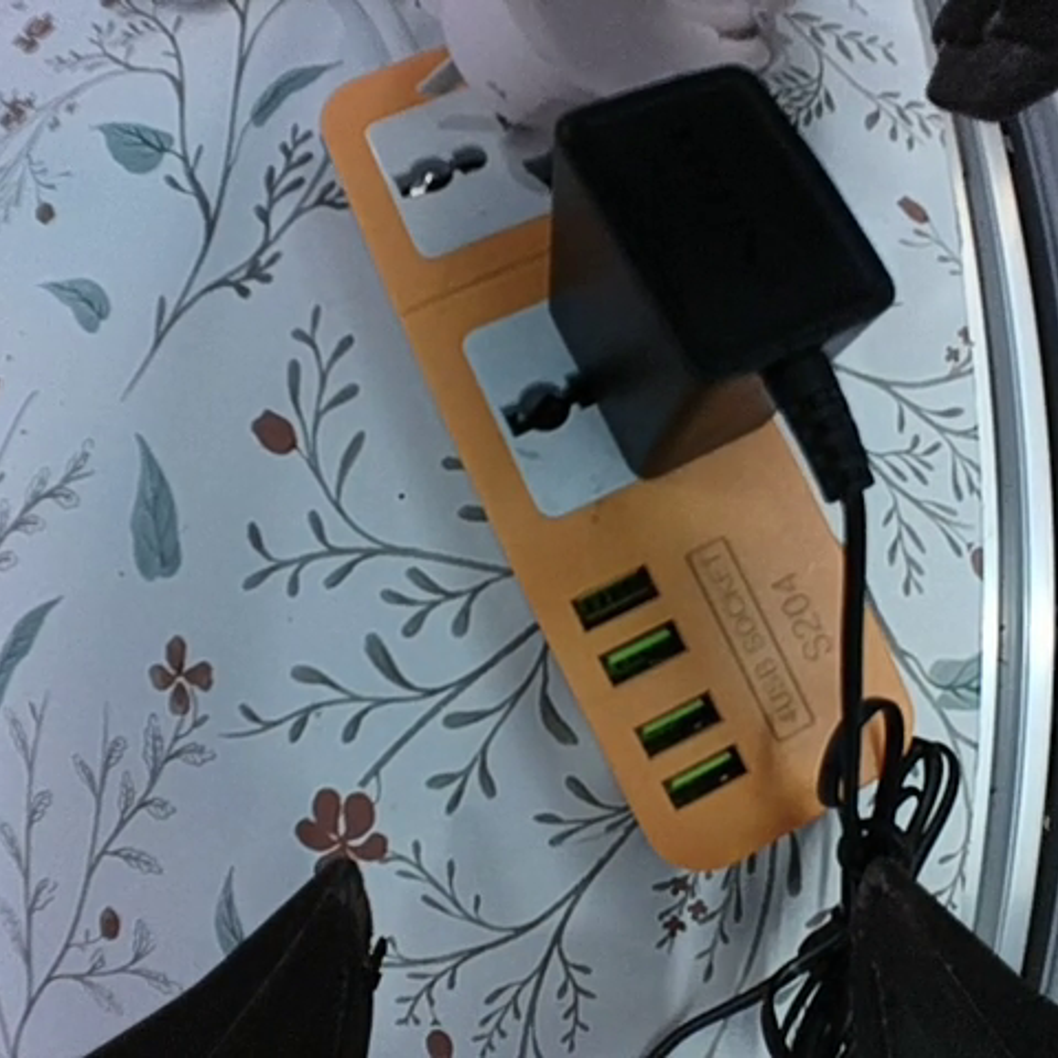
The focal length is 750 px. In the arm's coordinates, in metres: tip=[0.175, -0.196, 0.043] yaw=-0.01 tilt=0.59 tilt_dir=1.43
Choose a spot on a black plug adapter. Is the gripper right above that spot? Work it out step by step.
Black plug adapter: at (713, 258)
Going straight down, the gripper lands at: (593, 824)
Error right in the picture: about 0.006 m
Error up in the picture: about 0.074 m
Picture right, in the arm's axes = (cos(yaw), sin(yaw)) = (cos(-0.01), sin(-0.01)) = (1.000, -0.010)
Picture up, in the arm's axes = (-sin(yaw), cos(yaw)) = (0.010, 1.000)
Move = error right * picture right + error up * picture up = 0.006 * (1.000, -0.010) + 0.074 * (0.010, 1.000) = (0.007, 0.074) m
Goal = tip + move = (0.175, -0.196) + (0.007, 0.074) = (0.182, -0.122) m
Length of the move = sqrt(0.007^2 + 0.074^2) = 0.074 m
Lined up (within 0.02 m)? 0.074 >= 0.02, so no
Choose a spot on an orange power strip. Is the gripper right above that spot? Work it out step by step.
Orange power strip: at (684, 594)
Going straight down, the gripper lands at: (593, 824)
Error right in the picture: about 0.012 m
Error up in the picture: about 0.044 m
Picture right, in the arm's axes = (cos(yaw), sin(yaw)) = (cos(-0.01), sin(-0.01)) = (1.000, -0.010)
Picture up, in the arm's axes = (-sin(yaw), cos(yaw)) = (0.010, 1.000)
Move = error right * picture right + error up * picture up = 0.012 * (1.000, -0.010) + 0.044 * (0.010, 1.000) = (0.012, 0.044) m
Goal = tip + move = (0.175, -0.196) + (0.012, 0.044) = (0.187, -0.152) m
Length of the move = sqrt(0.012^2 + 0.044^2) = 0.046 m
Lined up (within 0.02 m)? 0.046 >= 0.02, so no
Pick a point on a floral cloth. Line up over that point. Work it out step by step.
Floral cloth: at (228, 644)
Going straight down, the gripper lands at: (593, 824)
Error right in the picture: about -0.074 m
Error up in the picture: about 0.033 m
Picture right, in the arm's axes = (cos(yaw), sin(yaw)) = (cos(-0.01), sin(-0.01)) = (1.000, -0.010)
Picture up, in the arm's axes = (-sin(yaw), cos(yaw)) = (0.010, 1.000)
Move = error right * picture right + error up * picture up = -0.074 * (1.000, -0.010) + 0.033 * (0.010, 1.000) = (-0.074, 0.034) m
Goal = tip + move = (0.175, -0.196) + (-0.074, 0.034) = (0.101, -0.162) m
Length of the move = sqrt((-0.074)^2 + 0.034^2) = 0.081 m
Already lined up (within 0.02 m)? 0.081 >= 0.02, so no
